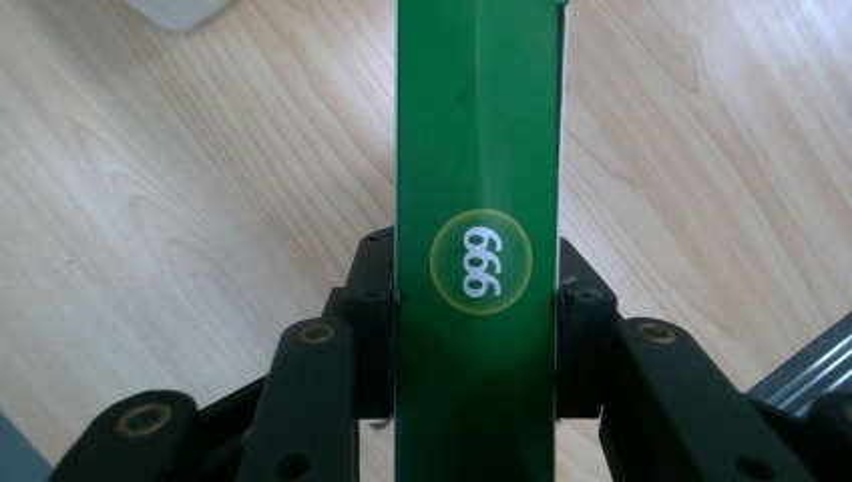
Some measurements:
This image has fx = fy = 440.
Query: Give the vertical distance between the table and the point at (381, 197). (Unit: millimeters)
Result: 0 mm
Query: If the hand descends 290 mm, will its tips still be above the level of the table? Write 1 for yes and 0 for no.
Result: 0
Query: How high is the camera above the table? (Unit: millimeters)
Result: 240 mm
